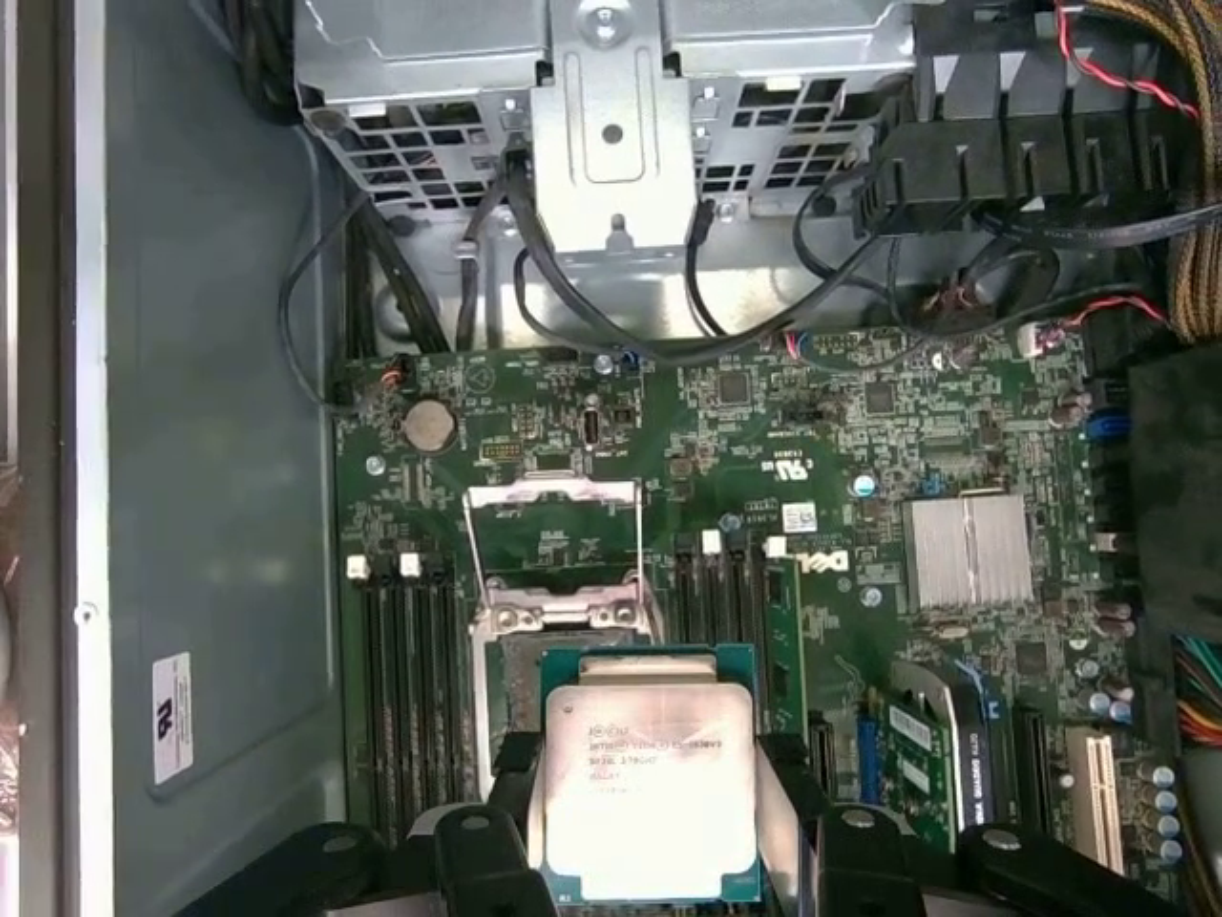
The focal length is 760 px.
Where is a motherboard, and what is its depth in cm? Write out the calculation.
Pixel: (888, 530)
Edge pixels: (340, 614), (1131, 614)
Apparent size = 1131 - 340 = 791 px
True size ≈ 30.6 cm
Distance from the camera = focal length * true size / apparent size = 760 * 30.6 / 791 = 29.4 cm
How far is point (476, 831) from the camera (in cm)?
10.7
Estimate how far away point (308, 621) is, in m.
0.278
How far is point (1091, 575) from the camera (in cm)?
29.6
